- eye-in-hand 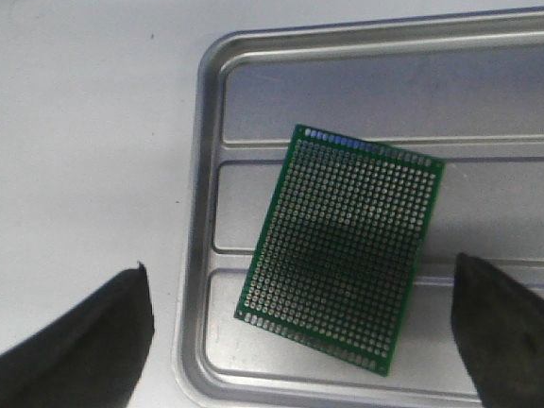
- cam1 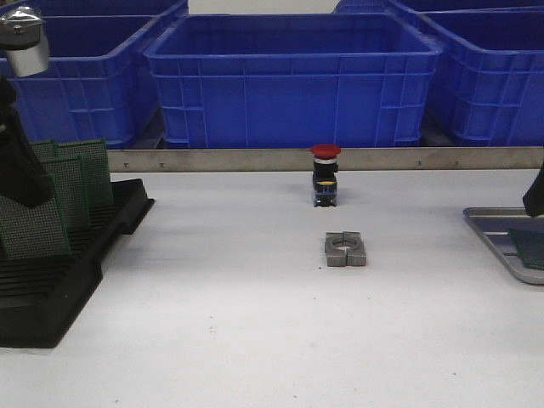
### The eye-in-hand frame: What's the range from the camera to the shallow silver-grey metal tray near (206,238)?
0.191 meters.

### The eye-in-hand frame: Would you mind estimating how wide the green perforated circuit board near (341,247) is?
0.061 meters.

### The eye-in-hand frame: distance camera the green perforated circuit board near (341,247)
0.179 meters.

